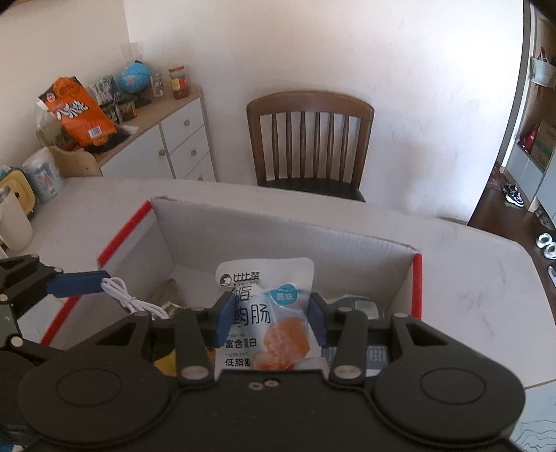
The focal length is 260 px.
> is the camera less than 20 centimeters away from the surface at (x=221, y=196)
No.
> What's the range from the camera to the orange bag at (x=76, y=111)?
About 45.2 centimeters.
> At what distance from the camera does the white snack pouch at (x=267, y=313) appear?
About 13.6 centimeters.
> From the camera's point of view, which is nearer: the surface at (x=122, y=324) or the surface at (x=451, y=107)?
The surface at (x=122, y=324).
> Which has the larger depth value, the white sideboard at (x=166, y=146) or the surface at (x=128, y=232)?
The white sideboard at (x=166, y=146).
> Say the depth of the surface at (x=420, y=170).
About 93.4 centimeters.
